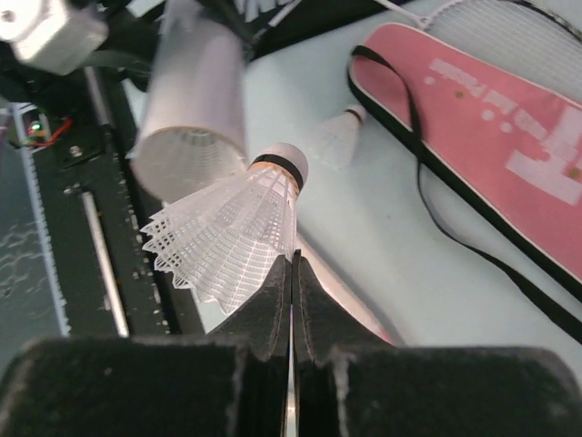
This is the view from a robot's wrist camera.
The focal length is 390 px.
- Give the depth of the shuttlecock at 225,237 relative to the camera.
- 17 cm.
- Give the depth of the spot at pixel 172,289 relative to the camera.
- 48 cm.
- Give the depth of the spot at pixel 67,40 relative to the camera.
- 20 cm.
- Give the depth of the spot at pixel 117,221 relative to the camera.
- 50 cm.
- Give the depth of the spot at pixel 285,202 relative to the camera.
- 17 cm.
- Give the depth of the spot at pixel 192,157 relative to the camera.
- 23 cm.
